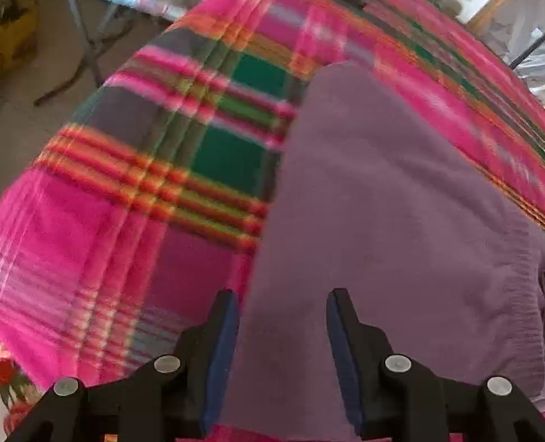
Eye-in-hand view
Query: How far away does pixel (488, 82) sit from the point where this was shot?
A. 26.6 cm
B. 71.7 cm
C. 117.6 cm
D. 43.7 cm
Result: D
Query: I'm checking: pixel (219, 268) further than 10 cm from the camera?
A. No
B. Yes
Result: B
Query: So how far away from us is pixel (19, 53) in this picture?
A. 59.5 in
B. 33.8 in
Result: B
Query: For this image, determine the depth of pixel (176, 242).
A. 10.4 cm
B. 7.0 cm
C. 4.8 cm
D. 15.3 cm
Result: D
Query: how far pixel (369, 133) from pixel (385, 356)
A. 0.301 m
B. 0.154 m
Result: B
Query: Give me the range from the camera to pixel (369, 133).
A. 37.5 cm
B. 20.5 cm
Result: B
